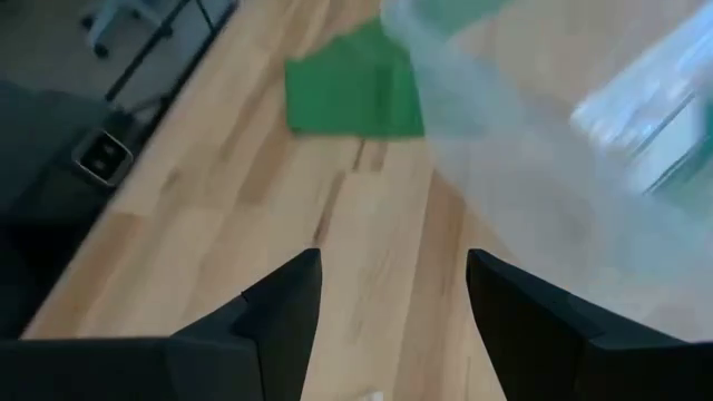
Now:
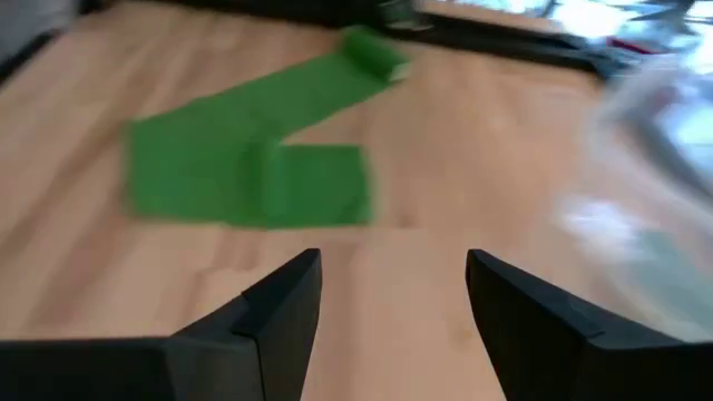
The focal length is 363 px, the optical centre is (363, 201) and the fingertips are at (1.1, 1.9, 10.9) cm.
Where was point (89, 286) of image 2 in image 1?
[267, 184]
